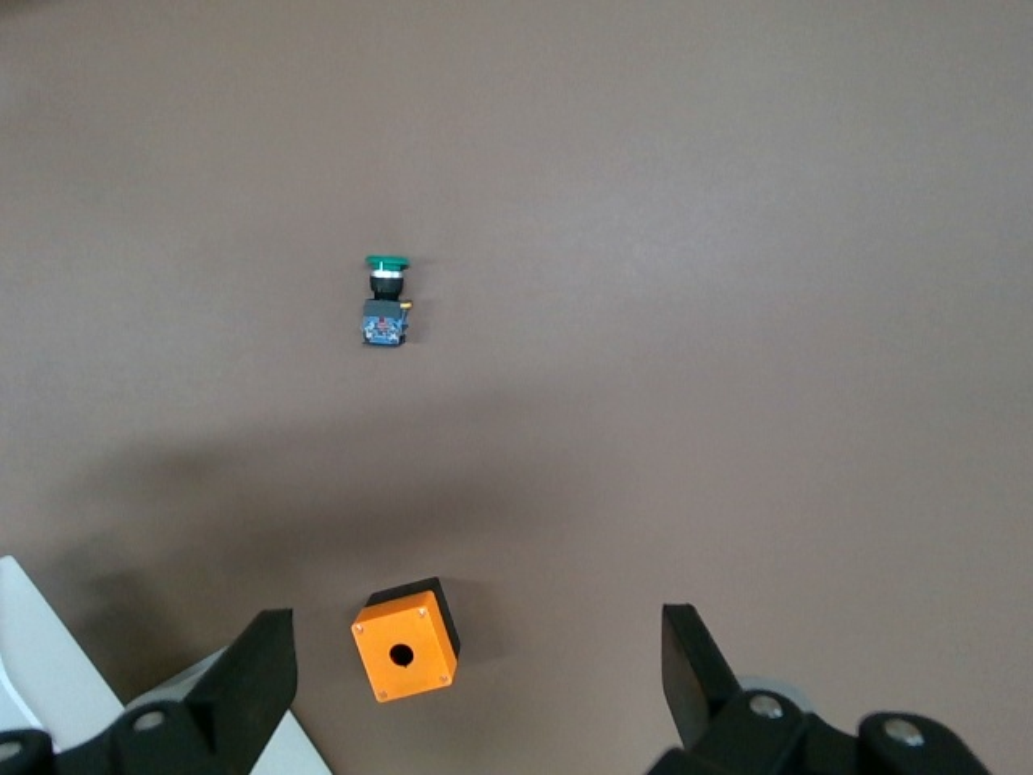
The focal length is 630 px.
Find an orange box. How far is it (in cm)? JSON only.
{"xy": [405, 641], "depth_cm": 55.5}
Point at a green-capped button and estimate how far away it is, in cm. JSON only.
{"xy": [384, 297], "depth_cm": 55.1}
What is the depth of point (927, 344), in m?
0.55
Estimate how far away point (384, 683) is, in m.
0.56
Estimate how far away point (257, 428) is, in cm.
60.0
